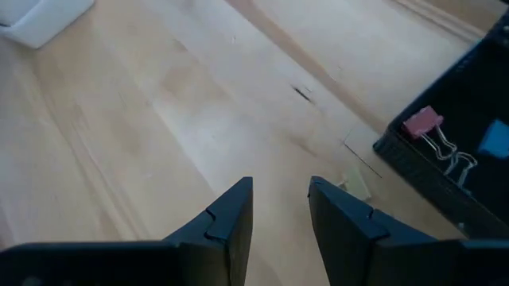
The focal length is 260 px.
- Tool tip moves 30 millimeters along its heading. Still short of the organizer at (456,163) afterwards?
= No.
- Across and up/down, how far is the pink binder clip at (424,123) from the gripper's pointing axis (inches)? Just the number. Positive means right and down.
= (3, -1)
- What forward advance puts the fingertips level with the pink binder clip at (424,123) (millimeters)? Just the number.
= 21
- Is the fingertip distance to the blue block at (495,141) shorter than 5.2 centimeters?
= No.
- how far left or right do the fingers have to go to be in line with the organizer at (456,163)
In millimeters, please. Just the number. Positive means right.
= 79
